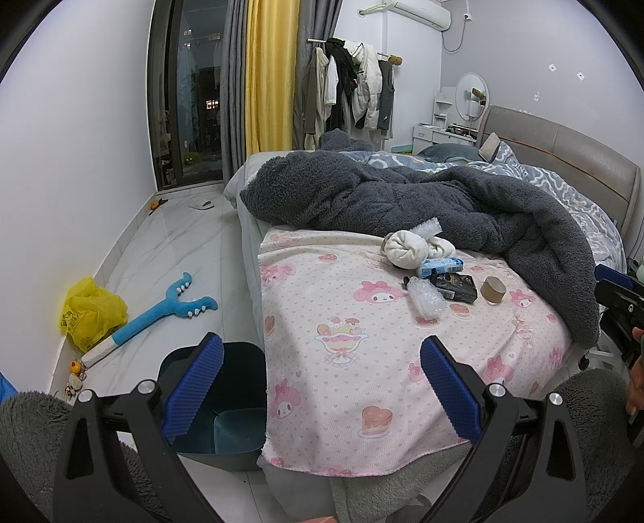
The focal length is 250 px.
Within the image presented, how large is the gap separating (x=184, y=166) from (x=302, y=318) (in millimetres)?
2437

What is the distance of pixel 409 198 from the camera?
0.471 m

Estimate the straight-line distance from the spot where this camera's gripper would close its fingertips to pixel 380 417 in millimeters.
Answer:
133

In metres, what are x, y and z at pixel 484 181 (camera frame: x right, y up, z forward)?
(0.391, 0.206, 0.473)

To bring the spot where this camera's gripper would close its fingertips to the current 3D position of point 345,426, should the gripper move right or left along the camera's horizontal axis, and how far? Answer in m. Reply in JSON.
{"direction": "right", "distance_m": 0.024}

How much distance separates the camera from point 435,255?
0.390 metres

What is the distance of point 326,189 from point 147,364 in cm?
79.3

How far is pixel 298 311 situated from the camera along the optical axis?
1.011 ft

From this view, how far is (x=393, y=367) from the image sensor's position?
0.232 metres

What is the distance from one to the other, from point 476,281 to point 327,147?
659 mm

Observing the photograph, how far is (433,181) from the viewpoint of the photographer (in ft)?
1.984

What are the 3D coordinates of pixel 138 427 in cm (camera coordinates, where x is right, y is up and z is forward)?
(-5.1, -4.5, 4.4)

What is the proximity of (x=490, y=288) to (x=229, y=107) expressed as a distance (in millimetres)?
2027

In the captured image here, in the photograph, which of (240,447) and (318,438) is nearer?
(318,438)

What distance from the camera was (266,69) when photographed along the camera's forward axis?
1461mm

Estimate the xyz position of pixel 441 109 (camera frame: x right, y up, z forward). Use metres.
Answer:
(1.319, 1.716, 2.060)

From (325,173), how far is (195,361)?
15.85 inches

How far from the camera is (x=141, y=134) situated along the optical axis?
1441mm

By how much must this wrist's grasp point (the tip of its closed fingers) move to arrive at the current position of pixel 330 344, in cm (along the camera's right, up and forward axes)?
(1.1, -5.0, 13.2)

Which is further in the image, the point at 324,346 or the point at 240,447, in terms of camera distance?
the point at 240,447

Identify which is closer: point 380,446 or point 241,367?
point 380,446

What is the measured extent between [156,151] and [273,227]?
86.80 inches

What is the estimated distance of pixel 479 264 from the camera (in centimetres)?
40.4

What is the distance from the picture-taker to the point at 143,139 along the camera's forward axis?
151.4 centimetres

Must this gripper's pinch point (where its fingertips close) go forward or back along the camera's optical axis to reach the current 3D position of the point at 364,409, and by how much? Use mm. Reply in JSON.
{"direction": "forward", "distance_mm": 72}

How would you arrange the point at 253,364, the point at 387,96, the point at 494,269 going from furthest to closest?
the point at 387,96 → the point at 253,364 → the point at 494,269

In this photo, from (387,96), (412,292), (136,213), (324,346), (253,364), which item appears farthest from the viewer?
(387,96)
